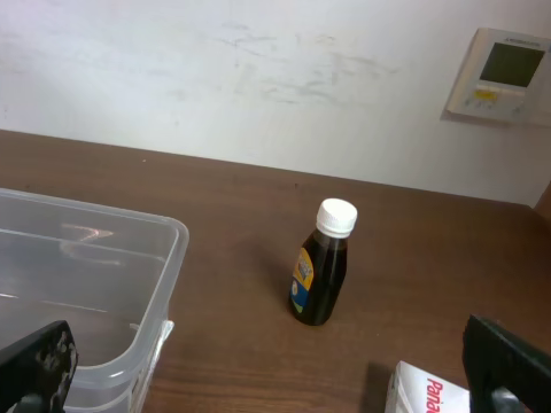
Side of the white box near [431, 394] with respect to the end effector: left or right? Right, as far as I can tell.
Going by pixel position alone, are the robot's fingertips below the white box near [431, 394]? No.
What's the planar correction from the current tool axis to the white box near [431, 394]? Shift 122 millimetres right and 155 millimetres down.
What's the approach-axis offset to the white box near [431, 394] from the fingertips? About 108 millimetres, forward only.
